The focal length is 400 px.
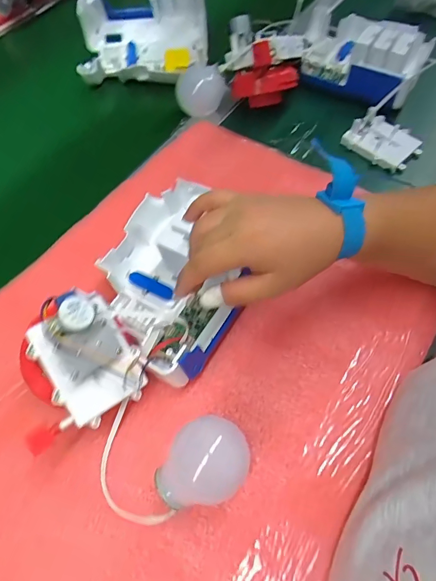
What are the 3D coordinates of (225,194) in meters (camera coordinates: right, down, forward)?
(0.006, -0.072, 0.299)

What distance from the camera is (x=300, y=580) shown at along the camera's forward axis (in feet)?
0.953

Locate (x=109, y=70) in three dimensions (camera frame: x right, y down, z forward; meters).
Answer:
(-0.164, -0.334, 0.602)

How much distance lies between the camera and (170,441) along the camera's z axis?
33.7 centimetres

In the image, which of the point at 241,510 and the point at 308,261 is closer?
the point at 308,261

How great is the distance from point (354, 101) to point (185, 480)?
50.1 cm

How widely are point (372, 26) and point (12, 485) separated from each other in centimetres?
64.2

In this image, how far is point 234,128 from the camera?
0.527 metres

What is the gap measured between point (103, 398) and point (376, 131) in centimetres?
43.7

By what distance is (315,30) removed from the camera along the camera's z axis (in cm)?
62.3

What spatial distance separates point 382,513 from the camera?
25.2 cm

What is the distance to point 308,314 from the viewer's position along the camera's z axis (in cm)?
37.9

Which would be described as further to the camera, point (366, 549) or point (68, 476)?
point (68, 476)

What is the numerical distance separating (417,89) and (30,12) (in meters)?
0.682

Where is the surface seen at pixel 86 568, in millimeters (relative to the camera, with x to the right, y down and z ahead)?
(-97, 204, 302)

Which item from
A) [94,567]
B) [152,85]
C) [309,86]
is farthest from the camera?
[152,85]

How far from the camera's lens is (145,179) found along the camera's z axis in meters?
0.452

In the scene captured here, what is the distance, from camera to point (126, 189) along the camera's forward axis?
1.464 ft

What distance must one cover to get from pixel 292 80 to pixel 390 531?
18.70 inches

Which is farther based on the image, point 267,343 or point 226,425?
point 267,343

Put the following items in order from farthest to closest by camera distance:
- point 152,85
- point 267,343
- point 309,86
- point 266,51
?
point 152,85 → point 309,86 → point 266,51 → point 267,343

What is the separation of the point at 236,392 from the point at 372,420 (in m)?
0.118

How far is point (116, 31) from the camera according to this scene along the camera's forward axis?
64.8cm
